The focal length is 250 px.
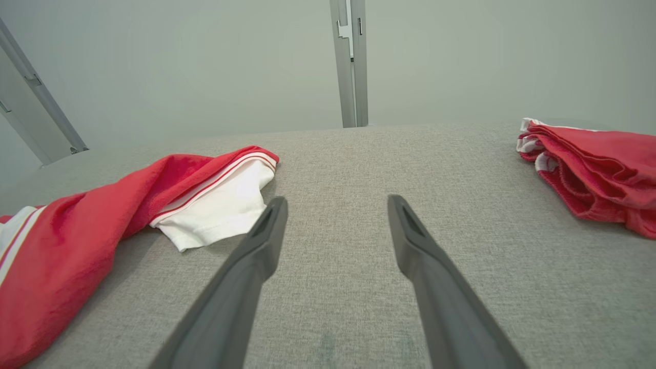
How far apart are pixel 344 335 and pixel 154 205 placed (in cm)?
21.1

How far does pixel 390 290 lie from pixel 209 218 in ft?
0.53

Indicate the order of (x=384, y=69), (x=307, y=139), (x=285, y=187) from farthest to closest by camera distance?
(x=384, y=69)
(x=307, y=139)
(x=285, y=187)

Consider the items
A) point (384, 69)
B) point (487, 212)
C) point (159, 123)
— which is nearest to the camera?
point (487, 212)

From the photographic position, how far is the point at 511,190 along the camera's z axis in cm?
24.2

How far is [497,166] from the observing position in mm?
277

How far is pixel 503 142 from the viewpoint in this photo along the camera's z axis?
32.1 cm

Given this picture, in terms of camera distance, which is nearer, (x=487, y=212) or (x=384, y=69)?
(x=487, y=212)

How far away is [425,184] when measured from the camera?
0.862 ft

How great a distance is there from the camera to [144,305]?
0.19 meters

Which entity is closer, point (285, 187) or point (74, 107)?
point (285, 187)

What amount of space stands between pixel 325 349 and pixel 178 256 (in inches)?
6.01

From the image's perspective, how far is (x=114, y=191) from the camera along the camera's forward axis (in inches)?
9.26

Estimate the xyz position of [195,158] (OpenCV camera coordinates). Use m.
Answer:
(-0.150, -0.029, 0.288)

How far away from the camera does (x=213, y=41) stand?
0.64m

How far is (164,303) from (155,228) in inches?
3.75

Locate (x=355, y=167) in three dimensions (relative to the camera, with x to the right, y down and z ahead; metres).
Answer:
(0.035, -0.020, 0.304)

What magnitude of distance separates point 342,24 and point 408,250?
641 mm

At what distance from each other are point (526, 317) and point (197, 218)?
0.846ft

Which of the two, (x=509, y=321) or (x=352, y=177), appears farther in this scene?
(x=352, y=177)

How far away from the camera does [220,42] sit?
642 mm

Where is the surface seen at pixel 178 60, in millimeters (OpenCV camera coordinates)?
(-408, -340, 685)

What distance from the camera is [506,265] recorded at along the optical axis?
180 mm
